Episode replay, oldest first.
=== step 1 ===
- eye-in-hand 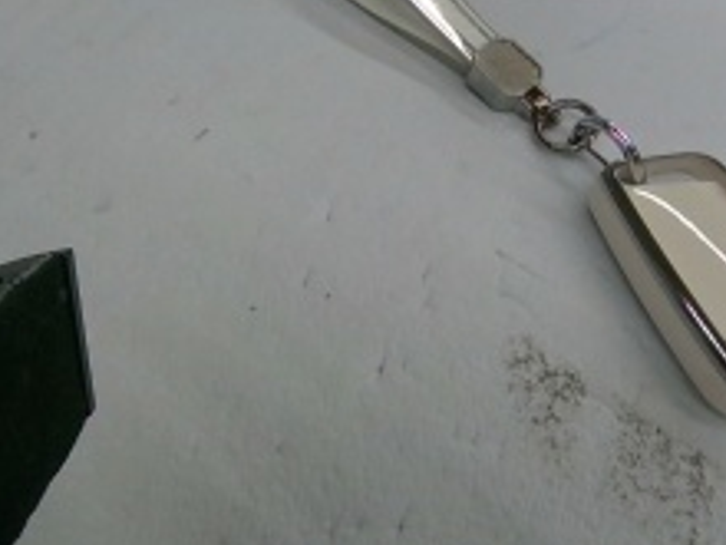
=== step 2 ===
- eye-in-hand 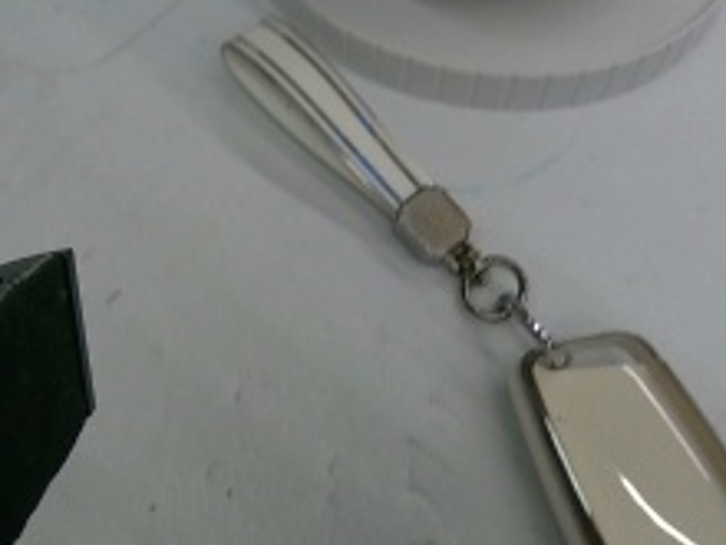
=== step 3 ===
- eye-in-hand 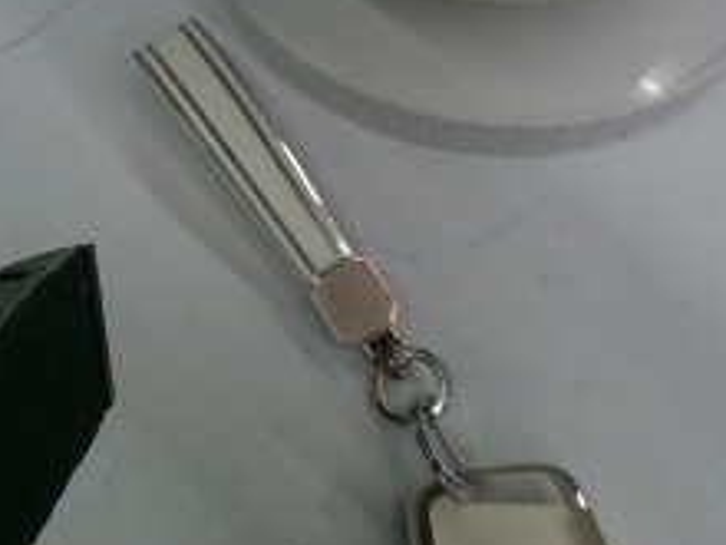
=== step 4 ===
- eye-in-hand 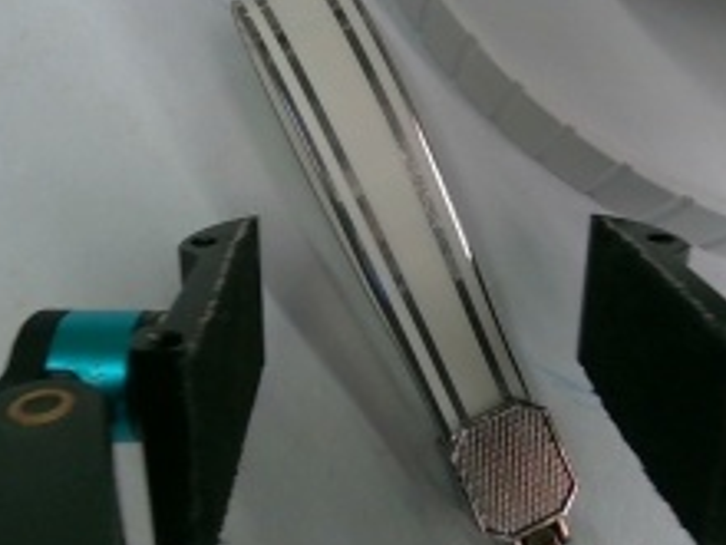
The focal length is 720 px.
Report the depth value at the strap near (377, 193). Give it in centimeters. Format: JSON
{"answer_cm": 10.2}

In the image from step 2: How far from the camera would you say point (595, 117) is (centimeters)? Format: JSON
{"answer_cm": 21.6}

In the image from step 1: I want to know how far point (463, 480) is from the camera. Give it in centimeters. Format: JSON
{"answer_cm": 14.9}

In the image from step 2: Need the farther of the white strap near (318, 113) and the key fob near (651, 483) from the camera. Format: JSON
{"answer": "white strap"}

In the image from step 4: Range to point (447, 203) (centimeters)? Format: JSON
{"answer_cm": 10.3}

